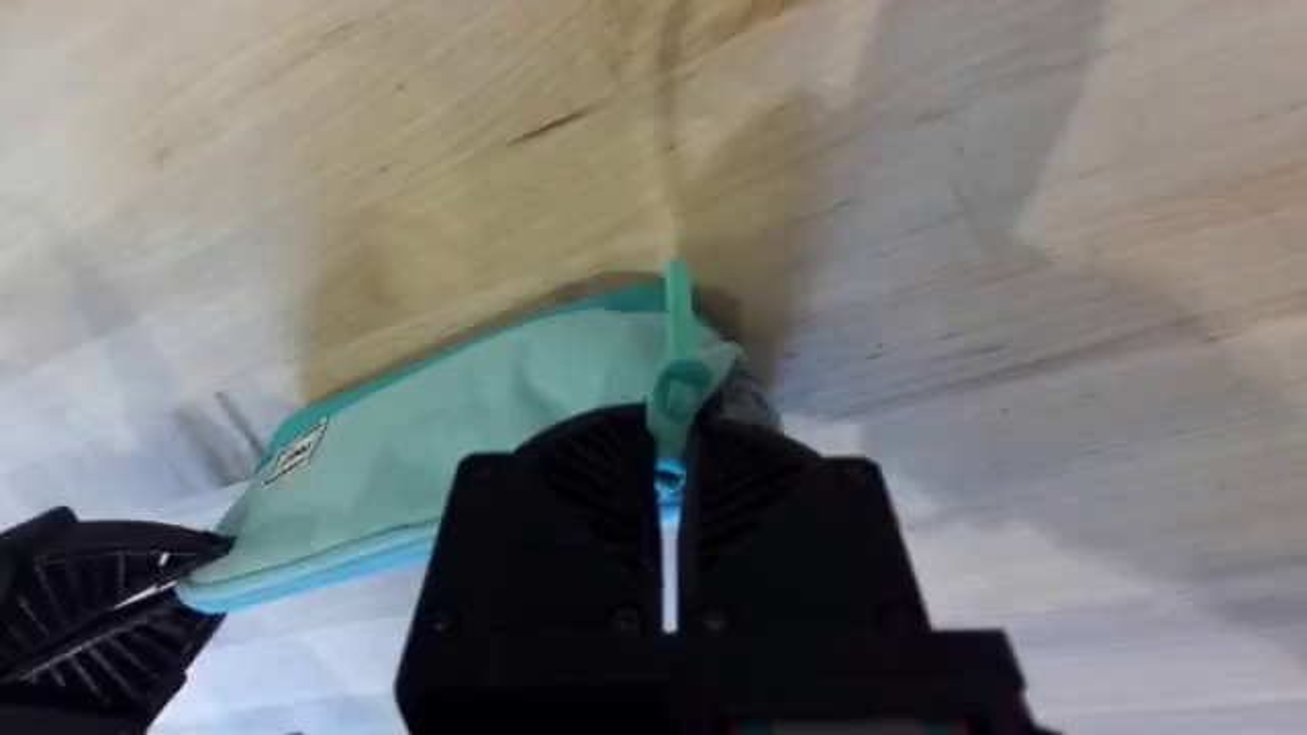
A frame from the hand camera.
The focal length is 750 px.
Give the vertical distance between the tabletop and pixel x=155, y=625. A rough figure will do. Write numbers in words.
Nine centimetres
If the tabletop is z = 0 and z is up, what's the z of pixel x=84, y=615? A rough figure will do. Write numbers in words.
Eleven centimetres
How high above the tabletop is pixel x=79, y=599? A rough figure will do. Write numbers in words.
Ten centimetres
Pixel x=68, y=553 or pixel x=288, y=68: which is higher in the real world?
Pixel x=68, y=553
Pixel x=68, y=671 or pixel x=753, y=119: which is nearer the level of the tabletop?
Pixel x=753, y=119
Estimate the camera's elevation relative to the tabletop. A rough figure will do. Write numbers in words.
Twenty-five centimetres
